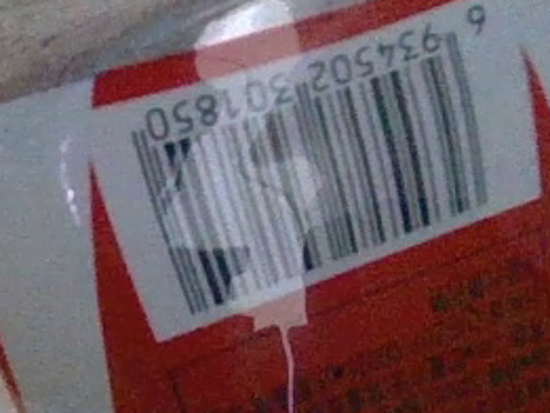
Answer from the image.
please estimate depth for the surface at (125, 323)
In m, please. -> 0.063 meters
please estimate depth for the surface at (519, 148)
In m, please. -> 0.069 meters
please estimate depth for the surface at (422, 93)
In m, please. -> 0.065 meters
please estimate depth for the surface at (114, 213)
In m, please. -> 0.060 meters
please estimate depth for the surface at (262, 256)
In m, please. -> 0.064 meters
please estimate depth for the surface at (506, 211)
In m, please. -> 0.070 meters
